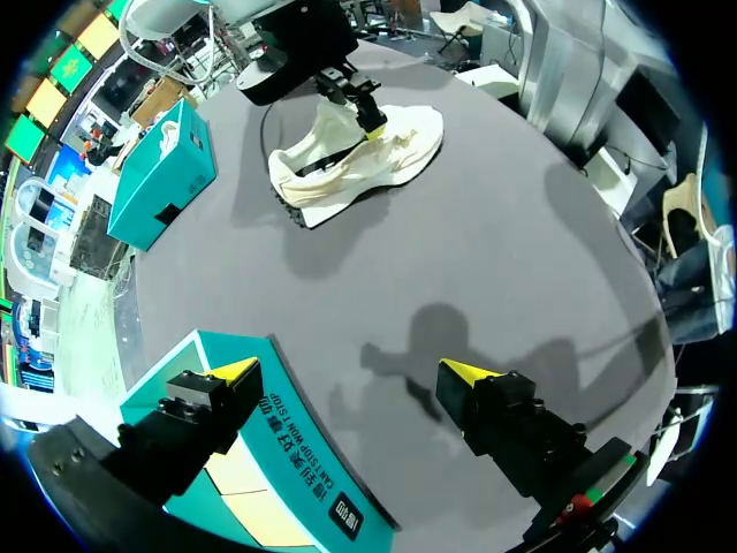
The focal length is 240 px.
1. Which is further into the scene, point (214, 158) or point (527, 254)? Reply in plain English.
Point (214, 158), it's more distant.
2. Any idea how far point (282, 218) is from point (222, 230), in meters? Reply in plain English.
Somewhere around 0.137 m.
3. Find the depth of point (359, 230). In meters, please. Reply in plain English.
I'd say 0.344 m.
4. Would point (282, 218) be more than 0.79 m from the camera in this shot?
no
